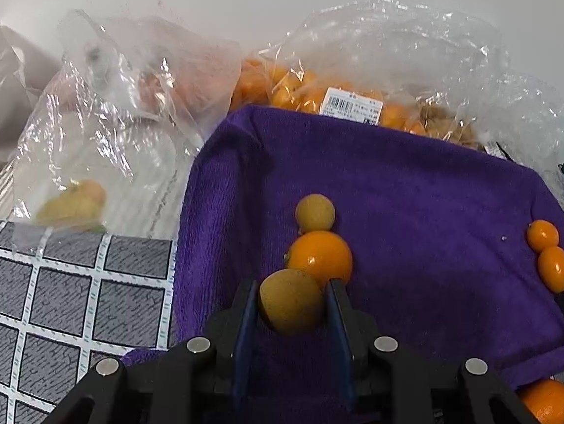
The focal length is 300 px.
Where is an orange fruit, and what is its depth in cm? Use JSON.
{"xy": [321, 253], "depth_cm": 14.5}
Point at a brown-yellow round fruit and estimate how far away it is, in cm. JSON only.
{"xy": [291, 298], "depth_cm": 10.5}
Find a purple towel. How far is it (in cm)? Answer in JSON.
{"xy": [433, 219], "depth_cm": 22.0}
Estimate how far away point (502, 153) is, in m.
0.284
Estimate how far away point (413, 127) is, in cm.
29.0
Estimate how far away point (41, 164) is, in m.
0.161
